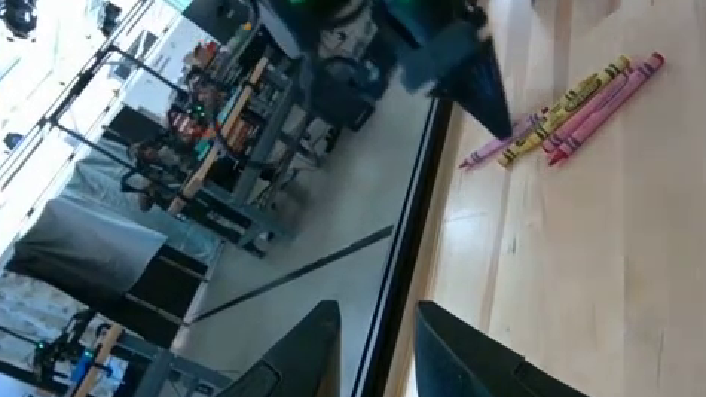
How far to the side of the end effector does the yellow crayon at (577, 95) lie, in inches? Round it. Right by 6 inches
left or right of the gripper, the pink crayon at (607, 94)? Right
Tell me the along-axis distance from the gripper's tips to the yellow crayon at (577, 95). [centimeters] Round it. 27 centimeters
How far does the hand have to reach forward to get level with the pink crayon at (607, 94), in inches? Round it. 10 inches
